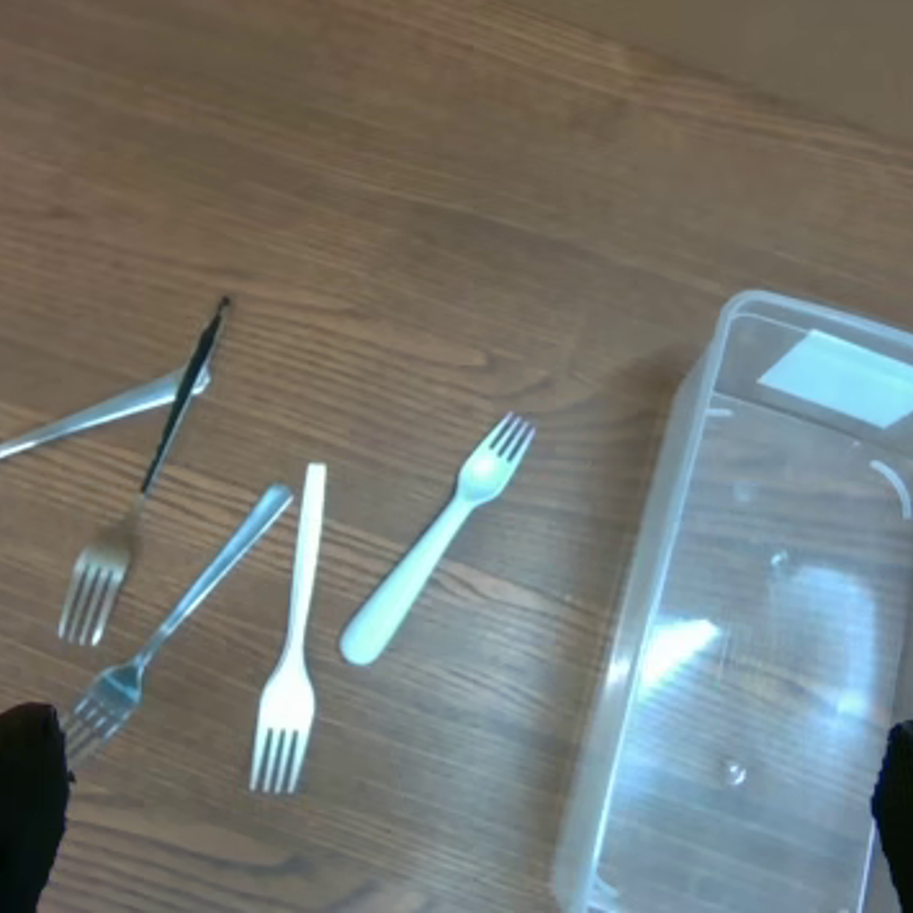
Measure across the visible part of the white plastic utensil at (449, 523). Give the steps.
True size ≈ 16.4 cm
Edges: (350, 662), (524, 419)
Size in pixels = sqrt((524 - 350)^2 + (662 - 419)^2) = 299 px
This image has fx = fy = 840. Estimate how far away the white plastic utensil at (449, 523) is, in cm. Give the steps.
Distance from the camera = focal length * true size / size in pixels = 840 * 16.4 / 299 = 46.1 cm
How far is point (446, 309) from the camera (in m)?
0.497
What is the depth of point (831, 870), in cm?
43.0
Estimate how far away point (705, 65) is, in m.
0.569
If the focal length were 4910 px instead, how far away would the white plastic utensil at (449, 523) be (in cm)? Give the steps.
Distance from the camera = focal length * true size / size in pixels = 4910 * 16.4 / 299 = 269.3 cm
